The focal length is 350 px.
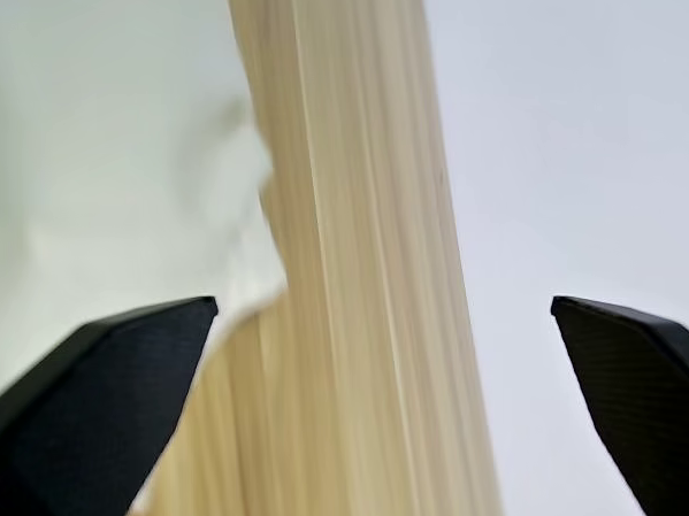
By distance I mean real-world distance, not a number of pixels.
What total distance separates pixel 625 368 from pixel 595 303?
18mm

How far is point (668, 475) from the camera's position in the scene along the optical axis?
0.05 meters

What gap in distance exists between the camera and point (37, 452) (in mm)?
45

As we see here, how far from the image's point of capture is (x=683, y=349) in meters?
0.05

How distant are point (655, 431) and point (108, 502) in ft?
0.31

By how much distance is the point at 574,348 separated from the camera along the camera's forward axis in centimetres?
8.4

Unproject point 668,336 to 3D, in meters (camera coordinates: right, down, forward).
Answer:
(0.056, 0.013, 0.058)

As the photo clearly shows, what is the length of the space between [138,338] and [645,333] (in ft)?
0.30

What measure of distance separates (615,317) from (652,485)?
30mm

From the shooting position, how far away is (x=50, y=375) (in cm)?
5.1

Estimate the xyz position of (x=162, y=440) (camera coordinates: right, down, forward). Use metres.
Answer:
(-0.038, 0.039, 0.072)

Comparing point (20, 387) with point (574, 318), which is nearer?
point (20, 387)

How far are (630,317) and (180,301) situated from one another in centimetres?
9.7

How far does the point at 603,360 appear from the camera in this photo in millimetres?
72

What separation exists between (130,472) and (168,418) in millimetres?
13

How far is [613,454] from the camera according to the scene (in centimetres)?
6.8

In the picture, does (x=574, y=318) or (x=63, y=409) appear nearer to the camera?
(x=63, y=409)

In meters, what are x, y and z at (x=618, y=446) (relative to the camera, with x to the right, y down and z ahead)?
(0.055, 0.038, 0.067)

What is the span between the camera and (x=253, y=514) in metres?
0.18

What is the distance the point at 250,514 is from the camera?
182 mm
